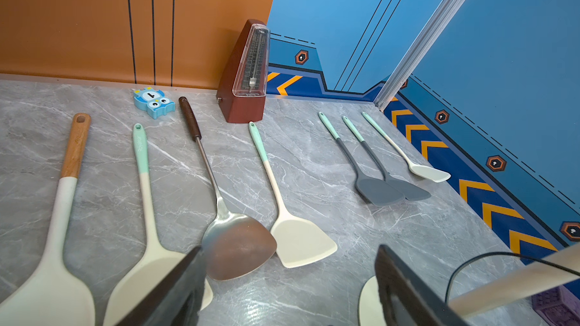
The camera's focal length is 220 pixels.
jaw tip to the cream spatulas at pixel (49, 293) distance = 28.9 centimeters
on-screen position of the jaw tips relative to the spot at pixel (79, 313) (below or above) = above
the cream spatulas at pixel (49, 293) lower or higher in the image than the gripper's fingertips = lower
